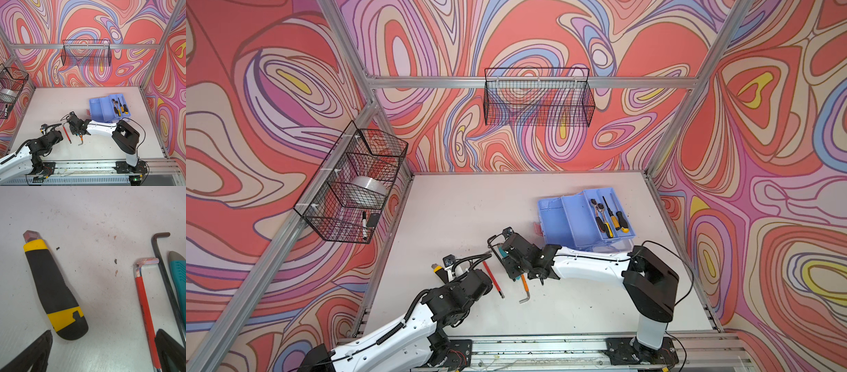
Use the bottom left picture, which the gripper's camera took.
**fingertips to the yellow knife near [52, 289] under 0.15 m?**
Yes.

